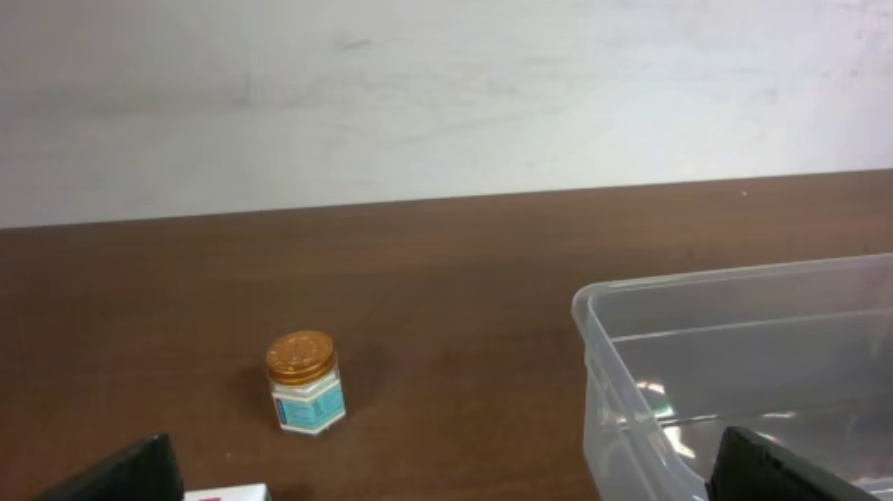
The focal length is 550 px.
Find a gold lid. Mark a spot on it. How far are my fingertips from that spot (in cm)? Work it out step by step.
Where the fingertips would meet: pixel (445, 459), depth ≈ 9.5 cm
Gold lid: pixel (301, 357), depth ≈ 30.9 cm
Forward = object depth - fingertip depth = 30.9 - 9.5 = 21.4 cm
Right of the fingertips ≈ -8.3 cm
Down from the fingertips ≈ 1.8 cm
Total distance = √(forward² + right² + down²) = √(21.4² + (-8.3)² + 1.8²) = 23.0 cm
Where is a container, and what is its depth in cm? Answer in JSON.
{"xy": [780, 349], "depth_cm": 30.2}
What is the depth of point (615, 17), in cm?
55.5
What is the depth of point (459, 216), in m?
0.586
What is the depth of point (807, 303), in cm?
28.9
